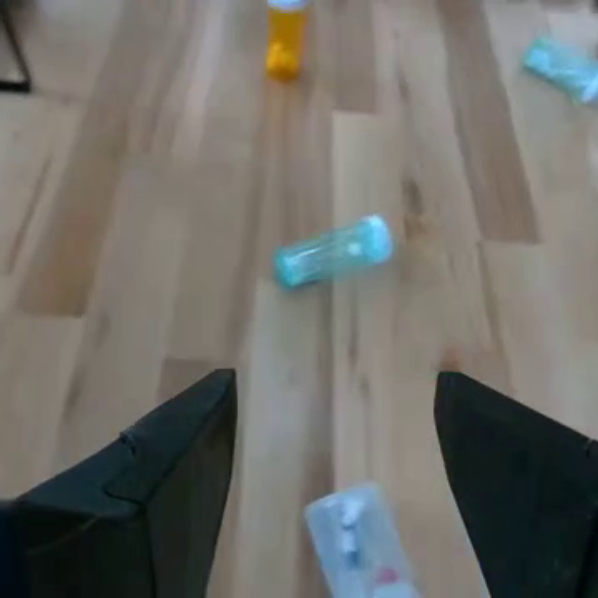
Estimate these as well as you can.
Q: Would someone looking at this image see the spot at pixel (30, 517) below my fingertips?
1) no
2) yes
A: 2) yes
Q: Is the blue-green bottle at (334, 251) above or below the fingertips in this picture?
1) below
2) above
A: 2) above
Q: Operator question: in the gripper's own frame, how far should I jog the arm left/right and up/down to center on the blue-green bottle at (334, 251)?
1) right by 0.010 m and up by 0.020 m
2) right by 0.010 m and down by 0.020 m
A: 2) right by 0.010 m and down by 0.020 m
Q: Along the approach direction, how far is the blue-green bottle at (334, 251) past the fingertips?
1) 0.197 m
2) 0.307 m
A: 1) 0.197 m
